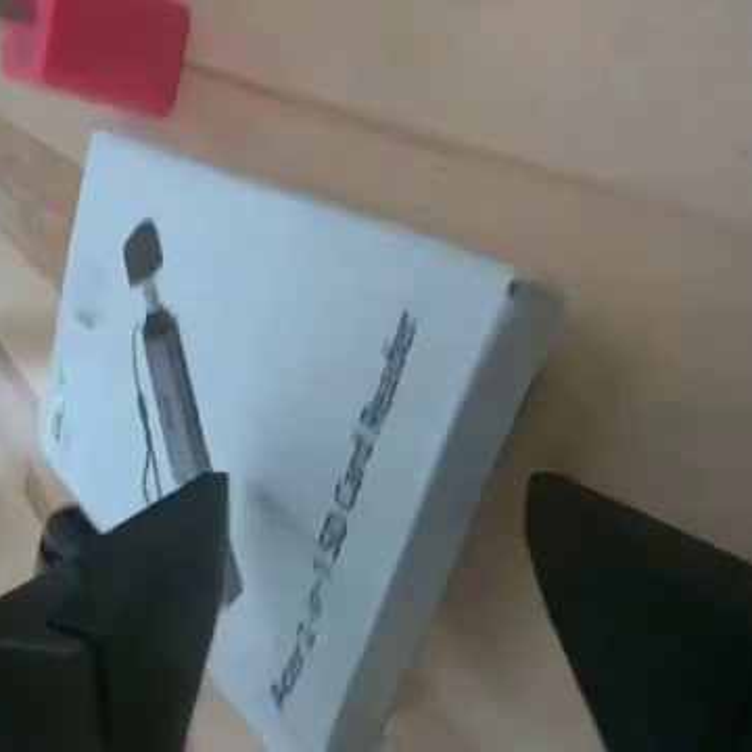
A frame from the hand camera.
If I wanted my jaws lined up with the box at (301, 351), how far would I slide sideways? Answer in cm. Answer in JSON. Use signs: + is right.
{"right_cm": -1.3}
Gripper-frame vertical error to the box at (301, 351)? Answer in cm. Answer in JSON. Positive means up.
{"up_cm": 2.3}
